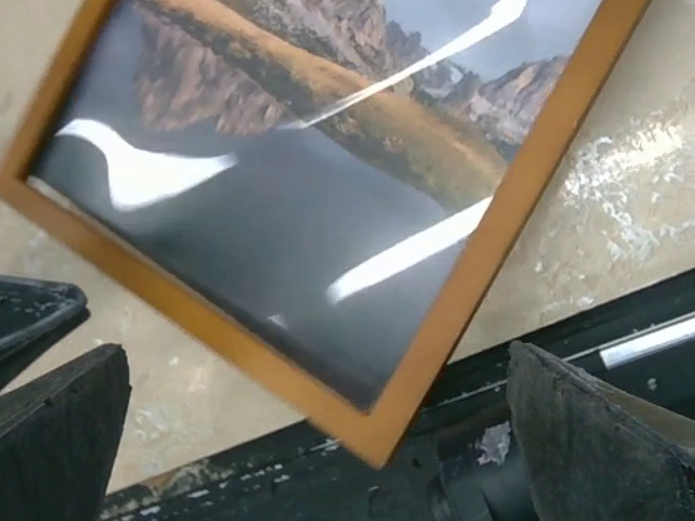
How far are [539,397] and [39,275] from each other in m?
0.479

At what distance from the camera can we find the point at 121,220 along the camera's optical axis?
47.2 cm

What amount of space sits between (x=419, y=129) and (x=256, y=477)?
0.837 feet

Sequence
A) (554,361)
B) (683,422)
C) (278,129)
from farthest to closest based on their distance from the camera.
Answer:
(278,129) > (554,361) > (683,422)

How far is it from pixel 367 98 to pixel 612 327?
19.8cm

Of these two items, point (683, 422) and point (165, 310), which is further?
point (165, 310)

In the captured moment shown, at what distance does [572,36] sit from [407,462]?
0.270m

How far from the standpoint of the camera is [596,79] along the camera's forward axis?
0.345 m

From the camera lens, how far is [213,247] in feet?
1.460

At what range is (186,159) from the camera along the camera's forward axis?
453 millimetres

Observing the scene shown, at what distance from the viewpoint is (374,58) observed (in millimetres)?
405

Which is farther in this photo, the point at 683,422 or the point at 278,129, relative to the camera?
the point at 278,129

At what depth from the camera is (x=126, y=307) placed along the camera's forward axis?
478 mm

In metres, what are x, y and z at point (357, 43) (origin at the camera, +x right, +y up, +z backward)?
(0.006, 0.138, -0.408)

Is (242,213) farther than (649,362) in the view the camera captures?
Yes

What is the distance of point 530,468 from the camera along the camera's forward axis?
5.23 inches

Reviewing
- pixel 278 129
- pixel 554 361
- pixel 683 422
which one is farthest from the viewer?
pixel 278 129

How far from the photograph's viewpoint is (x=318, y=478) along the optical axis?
423mm

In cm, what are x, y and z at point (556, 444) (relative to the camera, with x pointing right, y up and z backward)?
(3.7, -3.3, -11.7)

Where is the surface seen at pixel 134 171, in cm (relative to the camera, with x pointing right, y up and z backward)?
(-15.7, 6.6, -46.8)

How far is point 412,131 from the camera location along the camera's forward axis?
0.396 m

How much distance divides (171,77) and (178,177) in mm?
73

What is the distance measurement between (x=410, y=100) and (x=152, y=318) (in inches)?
9.52
